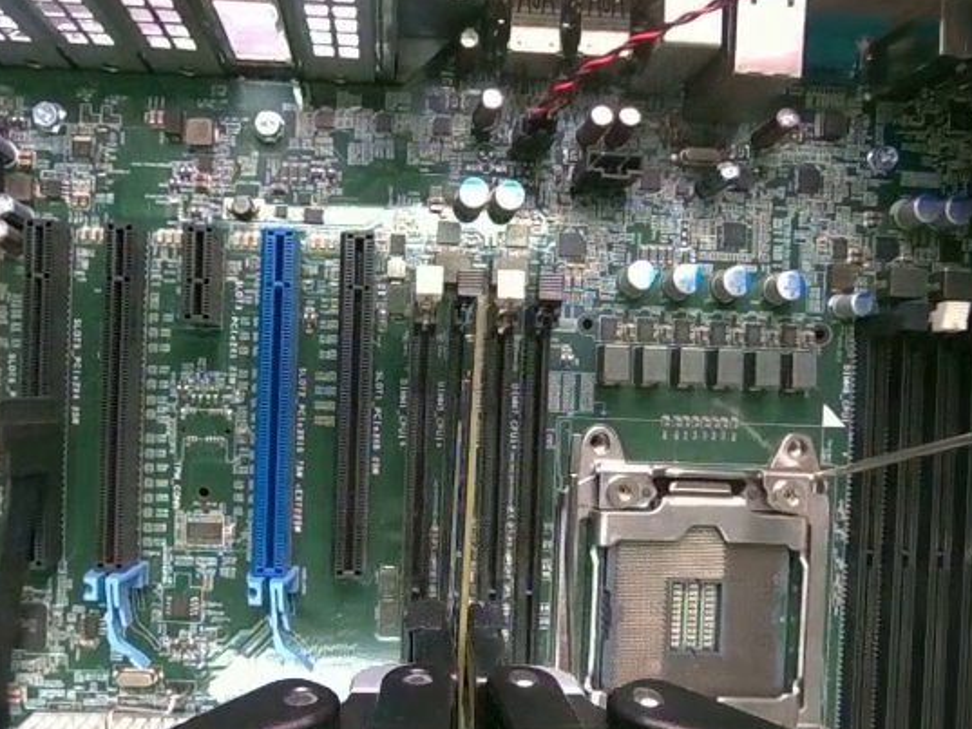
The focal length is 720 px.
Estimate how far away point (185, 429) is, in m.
0.192
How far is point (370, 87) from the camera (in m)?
0.194
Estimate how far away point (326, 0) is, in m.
0.156
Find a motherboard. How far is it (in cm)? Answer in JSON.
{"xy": [203, 507], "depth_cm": 19.3}
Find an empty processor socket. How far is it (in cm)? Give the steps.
Location: (697, 597)
Endpoints: (574, 574), (826, 586)
Span in the image = √((826 − 574)² + (586 − 574)²) = 252 px
Real span ≈ 7.2 cm
Depth = focal length × real span / span in the image = 720 × 7.2 / 252 = 20.6 cm
